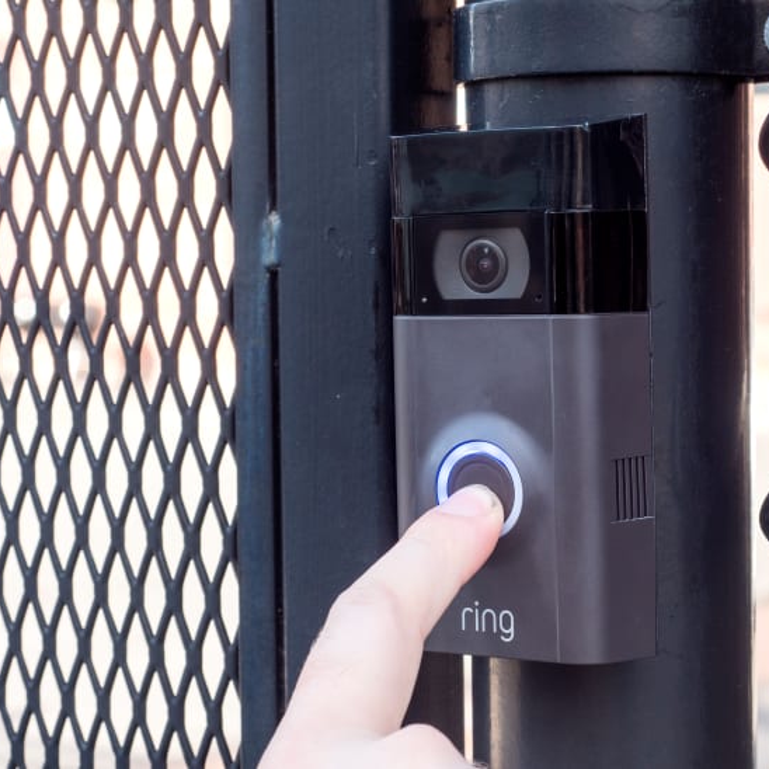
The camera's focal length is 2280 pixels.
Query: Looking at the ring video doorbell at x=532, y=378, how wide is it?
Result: Approx. 6 centimeters.
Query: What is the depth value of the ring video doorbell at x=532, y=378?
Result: Approx. 54 centimeters.
